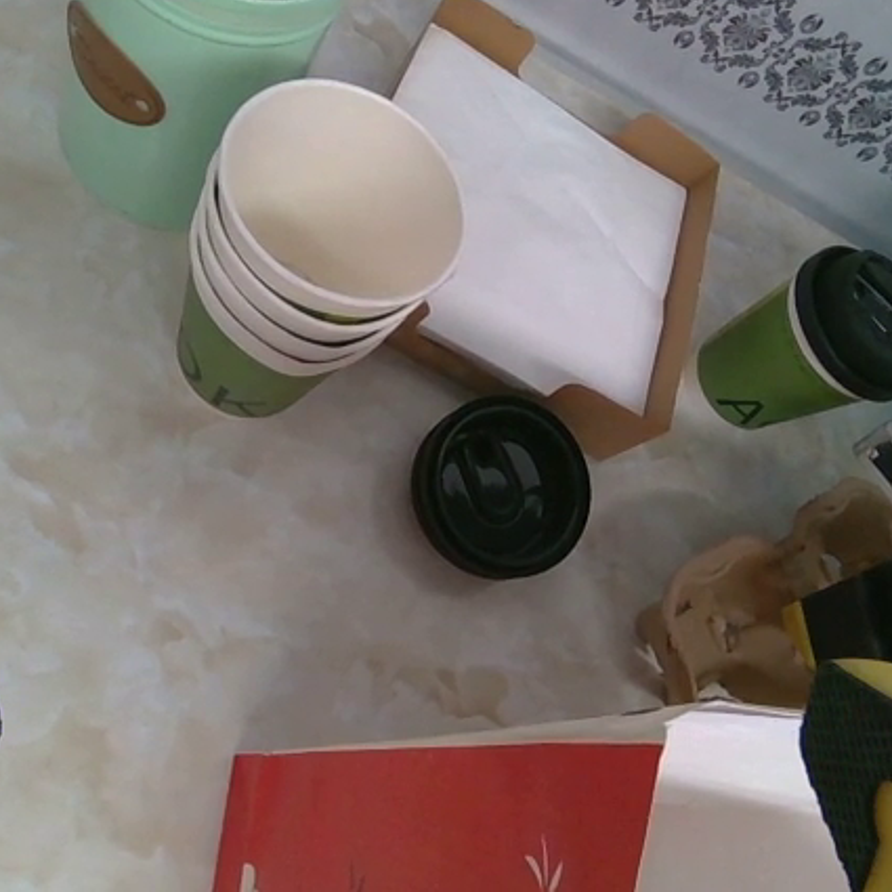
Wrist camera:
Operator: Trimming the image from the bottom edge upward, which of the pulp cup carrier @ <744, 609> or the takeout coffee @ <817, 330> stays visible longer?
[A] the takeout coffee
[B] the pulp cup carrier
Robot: A
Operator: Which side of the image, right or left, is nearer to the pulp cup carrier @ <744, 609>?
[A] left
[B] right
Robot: B
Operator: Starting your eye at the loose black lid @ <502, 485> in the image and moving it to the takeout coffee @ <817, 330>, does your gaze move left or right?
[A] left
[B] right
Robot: B
